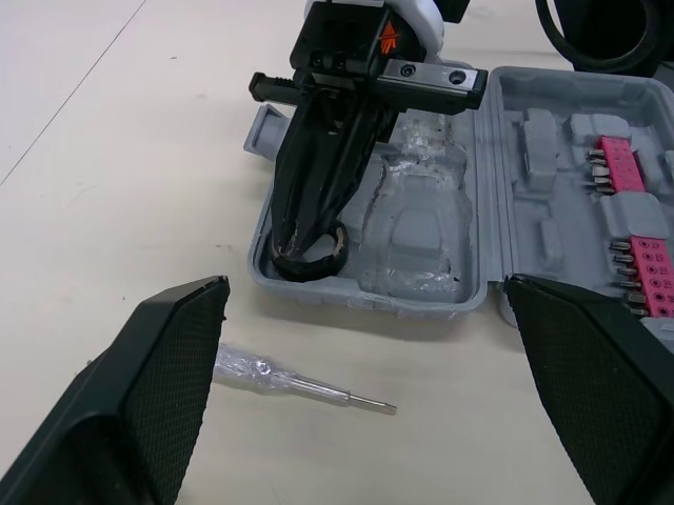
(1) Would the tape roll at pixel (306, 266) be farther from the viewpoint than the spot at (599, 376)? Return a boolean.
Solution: True
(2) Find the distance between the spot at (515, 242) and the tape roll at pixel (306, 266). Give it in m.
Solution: 0.109
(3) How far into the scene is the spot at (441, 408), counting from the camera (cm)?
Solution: 18.5
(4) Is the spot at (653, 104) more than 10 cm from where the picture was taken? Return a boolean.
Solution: True
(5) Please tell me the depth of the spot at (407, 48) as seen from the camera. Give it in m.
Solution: 0.172
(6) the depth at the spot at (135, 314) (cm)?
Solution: 7.3
